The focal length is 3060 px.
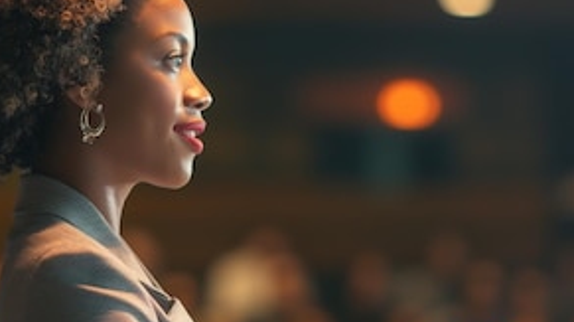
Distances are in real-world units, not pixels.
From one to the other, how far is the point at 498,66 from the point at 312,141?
1.26 meters

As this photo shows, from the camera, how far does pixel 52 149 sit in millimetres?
2307

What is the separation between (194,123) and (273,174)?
14895mm

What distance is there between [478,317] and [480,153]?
6.44m

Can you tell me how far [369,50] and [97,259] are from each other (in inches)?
614

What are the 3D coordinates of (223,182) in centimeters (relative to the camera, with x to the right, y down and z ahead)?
(-35, 12, 1697)

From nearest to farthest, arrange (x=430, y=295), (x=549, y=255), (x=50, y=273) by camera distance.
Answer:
1. (x=50, y=273)
2. (x=430, y=295)
3. (x=549, y=255)

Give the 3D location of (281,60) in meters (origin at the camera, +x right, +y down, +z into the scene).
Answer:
(-0.03, -0.58, 17.57)

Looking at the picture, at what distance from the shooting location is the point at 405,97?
58.5 ft

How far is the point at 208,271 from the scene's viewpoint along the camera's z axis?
48.3 feet

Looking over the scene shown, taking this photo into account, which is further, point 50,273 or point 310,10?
point 310,10

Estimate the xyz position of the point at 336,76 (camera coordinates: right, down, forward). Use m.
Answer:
(0.29, -0.49, 17.79)

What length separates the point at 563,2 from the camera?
1738cm

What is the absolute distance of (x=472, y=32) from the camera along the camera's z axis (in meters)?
17.8

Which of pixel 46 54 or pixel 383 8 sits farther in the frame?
pixel 383 8

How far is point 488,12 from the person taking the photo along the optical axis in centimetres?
1734

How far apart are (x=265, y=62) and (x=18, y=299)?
1542cm

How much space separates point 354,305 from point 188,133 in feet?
32.3

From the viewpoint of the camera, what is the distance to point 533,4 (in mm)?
17355

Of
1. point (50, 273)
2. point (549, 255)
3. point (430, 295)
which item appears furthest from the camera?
point (549, 255)

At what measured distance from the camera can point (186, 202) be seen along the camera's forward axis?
1658 cm

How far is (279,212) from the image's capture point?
1709cm

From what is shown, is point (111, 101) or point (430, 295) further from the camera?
point (430, 295)
